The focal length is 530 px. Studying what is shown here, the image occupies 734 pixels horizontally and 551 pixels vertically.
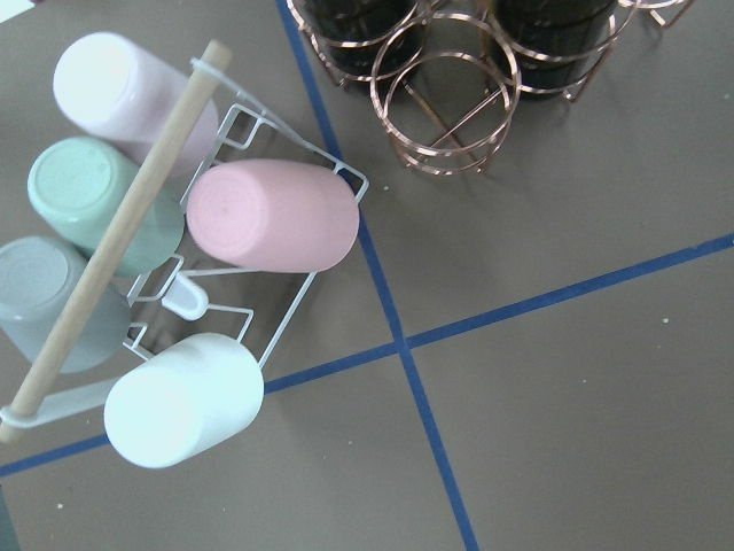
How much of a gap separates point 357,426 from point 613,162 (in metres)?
0.29

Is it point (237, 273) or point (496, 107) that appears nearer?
point (496, 107)

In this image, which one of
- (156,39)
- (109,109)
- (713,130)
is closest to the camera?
(109,109)

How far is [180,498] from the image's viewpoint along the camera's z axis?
0.45m

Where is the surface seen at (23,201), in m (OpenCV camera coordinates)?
(-0.301, -0.067, 0.465)

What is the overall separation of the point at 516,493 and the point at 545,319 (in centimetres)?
13.7

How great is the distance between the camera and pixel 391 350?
1.399 feet

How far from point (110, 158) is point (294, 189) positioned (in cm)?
9.4

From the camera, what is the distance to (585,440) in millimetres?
408

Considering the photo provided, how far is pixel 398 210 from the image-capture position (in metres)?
0.42

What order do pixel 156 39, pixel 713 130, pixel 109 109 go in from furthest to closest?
pixel 156 39
pixel 713 130
pixel 109 109

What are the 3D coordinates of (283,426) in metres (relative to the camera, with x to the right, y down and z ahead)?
(-0.068, 0.122, 0.437)

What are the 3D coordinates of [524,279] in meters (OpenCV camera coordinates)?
(0.122, 0.001, 0.413)

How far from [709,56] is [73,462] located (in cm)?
60.9

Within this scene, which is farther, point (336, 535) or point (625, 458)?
point (336, 535)

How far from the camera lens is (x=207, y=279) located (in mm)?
445

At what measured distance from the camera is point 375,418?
1.405 feet

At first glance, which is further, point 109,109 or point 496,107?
point 496,107

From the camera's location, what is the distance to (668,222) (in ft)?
1.31

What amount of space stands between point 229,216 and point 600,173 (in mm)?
284

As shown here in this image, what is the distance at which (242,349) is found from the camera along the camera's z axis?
1.085ft

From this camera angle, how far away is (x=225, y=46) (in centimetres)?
44.0

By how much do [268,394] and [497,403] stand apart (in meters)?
0.18
